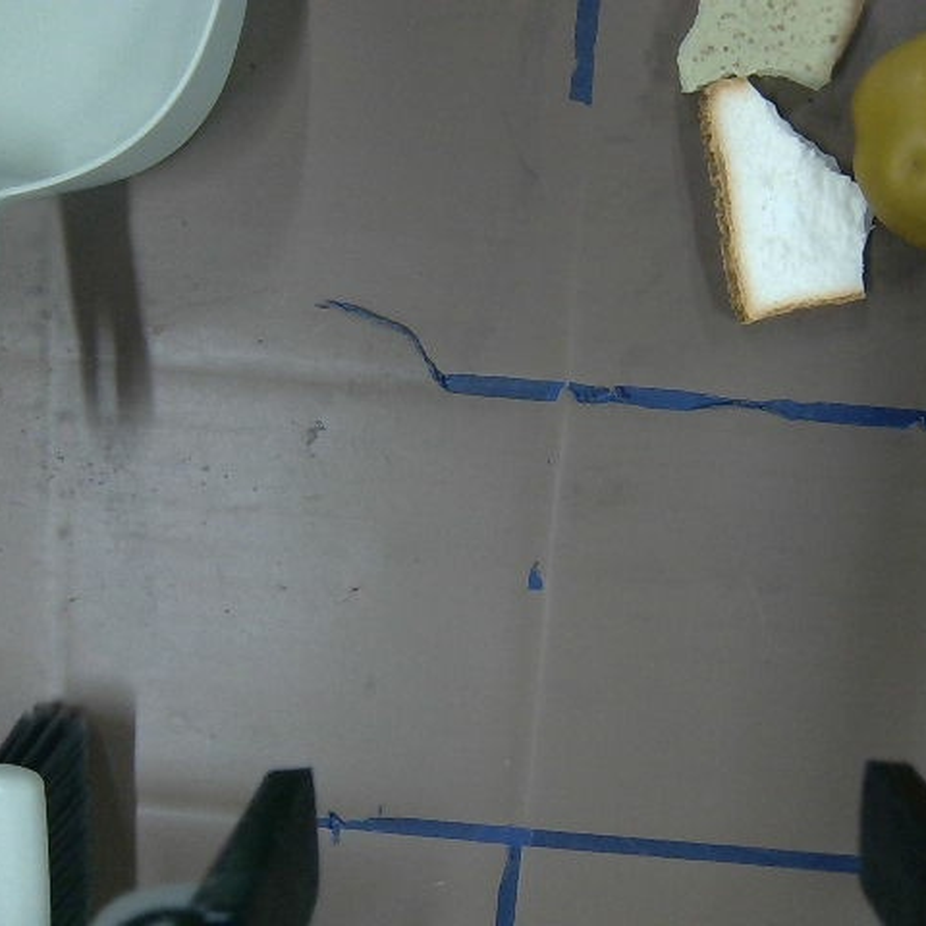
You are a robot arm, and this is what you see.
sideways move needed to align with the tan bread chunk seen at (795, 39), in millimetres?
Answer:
Should be 111 millimetres to the right.
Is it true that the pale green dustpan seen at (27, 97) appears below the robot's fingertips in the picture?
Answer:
No.
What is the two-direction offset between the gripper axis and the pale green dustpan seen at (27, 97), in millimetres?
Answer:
Shift 245 millimetres to the left and 200 millimetres up.
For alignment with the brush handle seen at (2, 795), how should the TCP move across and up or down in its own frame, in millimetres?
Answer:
In gripper coordinates, pointing the fingers straight at the brush handle seen at (2, 795) calls for a shift of 255 millimetres to the left and 127 millimetres down.
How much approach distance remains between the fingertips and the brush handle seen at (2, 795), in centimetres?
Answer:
24.6 centimetres more.
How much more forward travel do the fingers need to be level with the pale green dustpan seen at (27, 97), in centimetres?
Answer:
About 28.4 centimetres along the axis.
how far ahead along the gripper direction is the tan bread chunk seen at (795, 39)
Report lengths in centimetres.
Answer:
I'd say 26.6 centimetres.
